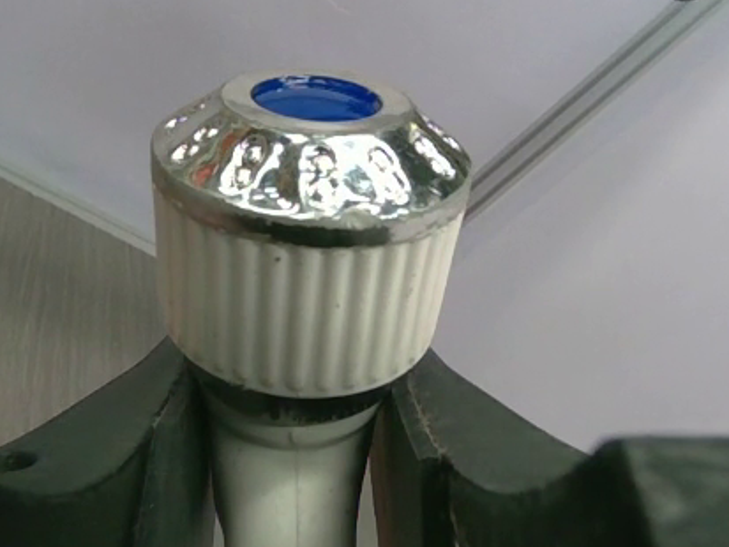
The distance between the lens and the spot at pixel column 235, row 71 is 30 inches.
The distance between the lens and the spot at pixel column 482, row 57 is 32 inches.
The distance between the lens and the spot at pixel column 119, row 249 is 29 inches.
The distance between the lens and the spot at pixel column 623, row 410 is 28 inches.
